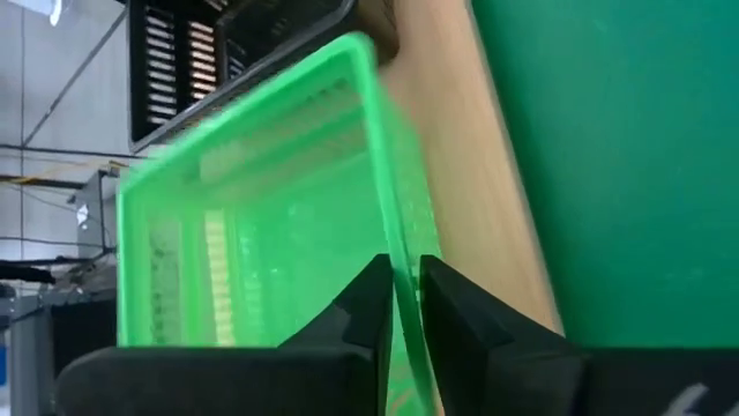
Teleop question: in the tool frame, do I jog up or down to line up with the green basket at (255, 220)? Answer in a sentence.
To aim directly at the green basket at (255, 220), the end effector must shift, in its own frame, down.
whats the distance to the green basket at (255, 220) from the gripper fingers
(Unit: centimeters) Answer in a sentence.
The distance separating the green basket at (255, 220) from the fingertips is 12.5 cm.
